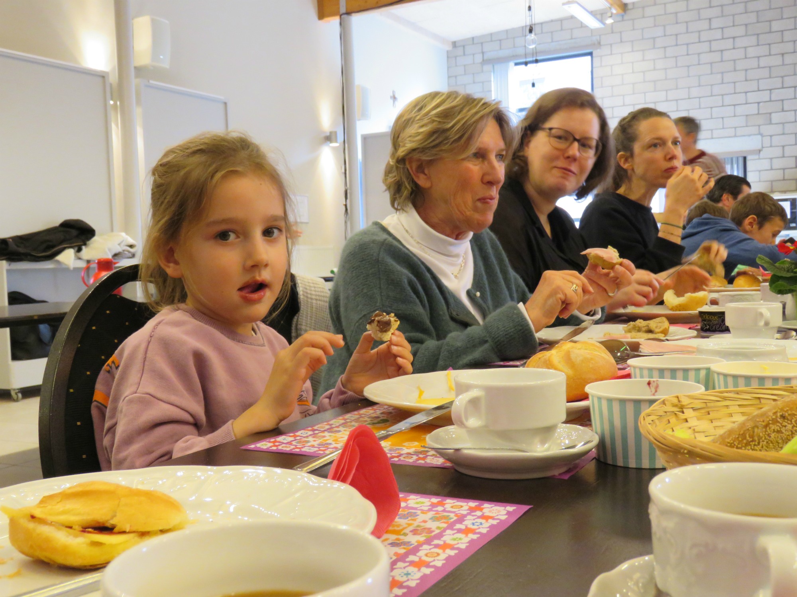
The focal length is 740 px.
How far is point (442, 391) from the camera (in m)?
1.119
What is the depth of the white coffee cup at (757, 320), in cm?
148.6
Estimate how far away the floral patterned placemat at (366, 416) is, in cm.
90.1
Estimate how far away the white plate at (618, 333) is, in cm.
181.2
